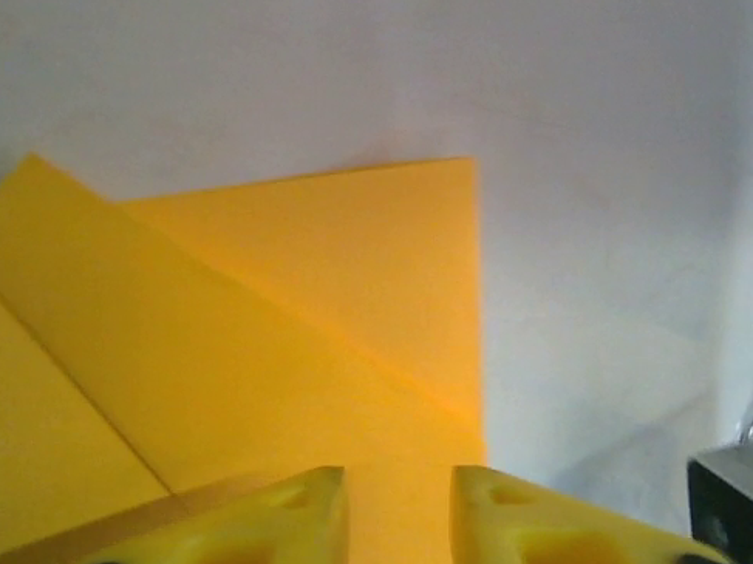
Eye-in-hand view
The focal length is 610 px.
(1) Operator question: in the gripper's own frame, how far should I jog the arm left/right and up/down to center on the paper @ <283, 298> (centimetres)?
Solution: To line the gripper up with the paper @ <283, 298> in its own frame, it should move 2.0 cm to the left and 2.3 cm up.
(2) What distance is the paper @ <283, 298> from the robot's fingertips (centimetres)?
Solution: The Euclidean distance from the gripper fingertips to the paper @ <283, 298> is 3.7 cm.
